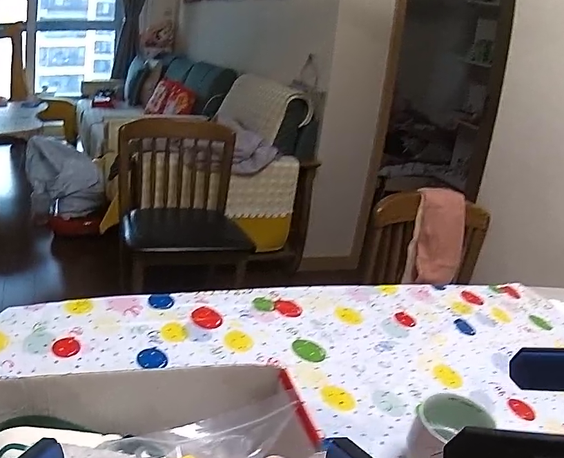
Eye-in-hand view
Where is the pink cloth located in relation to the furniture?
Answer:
The pink cloth is draped over the backrest of the wooden chair on the right.
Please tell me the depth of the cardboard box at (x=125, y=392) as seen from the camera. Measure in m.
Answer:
0.39
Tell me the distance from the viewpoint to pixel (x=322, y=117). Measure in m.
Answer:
2.34
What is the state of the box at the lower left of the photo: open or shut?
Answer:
Open.
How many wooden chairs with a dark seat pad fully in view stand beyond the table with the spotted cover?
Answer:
One chair.
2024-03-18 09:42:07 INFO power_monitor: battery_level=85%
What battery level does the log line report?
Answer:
85%.
